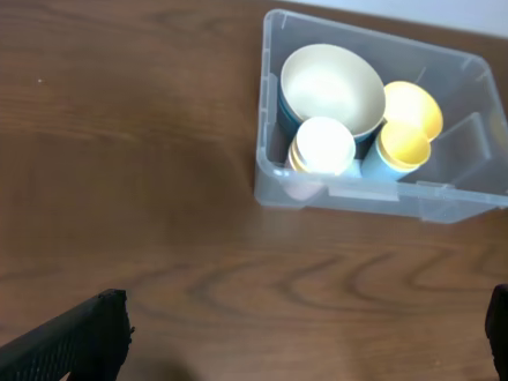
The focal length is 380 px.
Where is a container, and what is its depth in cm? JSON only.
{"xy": [480, 151], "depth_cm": 60.2}
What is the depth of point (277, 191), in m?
0.501
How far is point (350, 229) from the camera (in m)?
0.572
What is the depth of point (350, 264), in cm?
54.7
